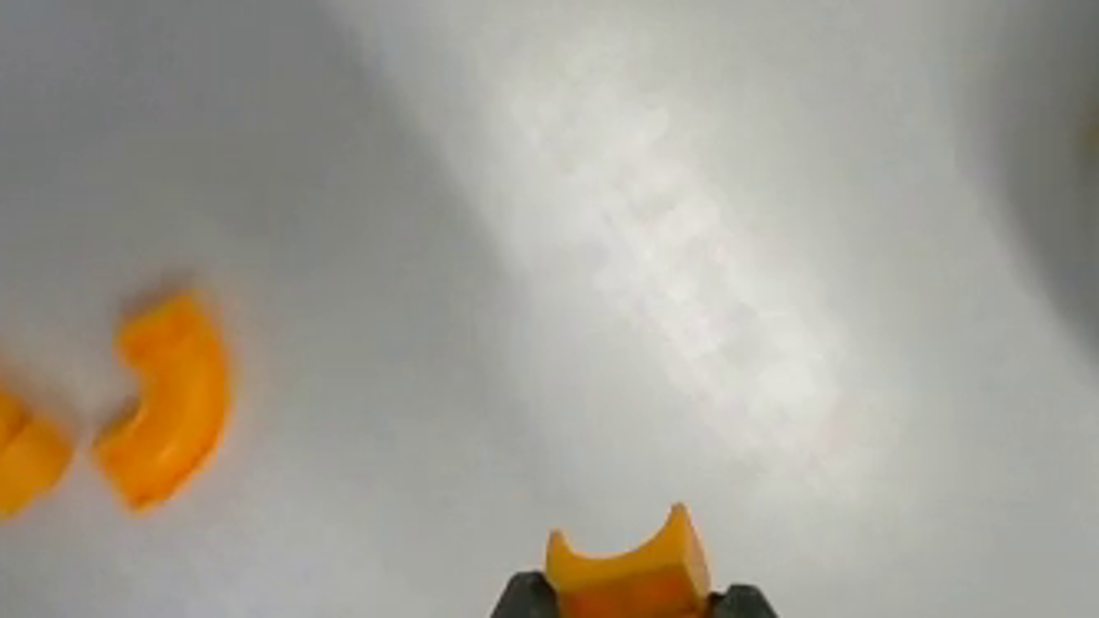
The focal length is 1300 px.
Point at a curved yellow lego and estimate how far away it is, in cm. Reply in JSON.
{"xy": [153, 451], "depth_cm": 24.5}
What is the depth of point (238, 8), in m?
0.23
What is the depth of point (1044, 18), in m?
0.26
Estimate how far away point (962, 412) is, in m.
0.28
